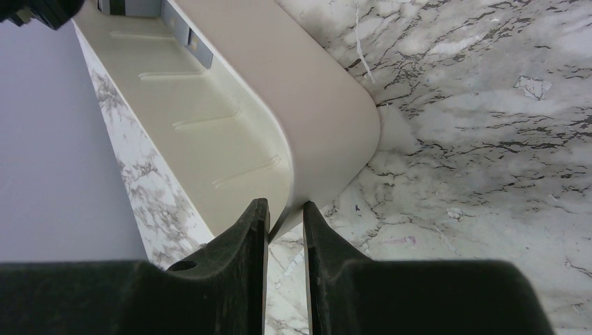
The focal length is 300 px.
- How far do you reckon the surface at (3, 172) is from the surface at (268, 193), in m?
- 0.536m
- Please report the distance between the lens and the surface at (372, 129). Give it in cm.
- 16.6cm
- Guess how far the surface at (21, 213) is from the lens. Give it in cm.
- 50.6cm
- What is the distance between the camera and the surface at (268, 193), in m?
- 0.211m
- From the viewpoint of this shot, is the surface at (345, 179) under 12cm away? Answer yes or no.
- No
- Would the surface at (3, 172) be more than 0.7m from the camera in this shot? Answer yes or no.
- No
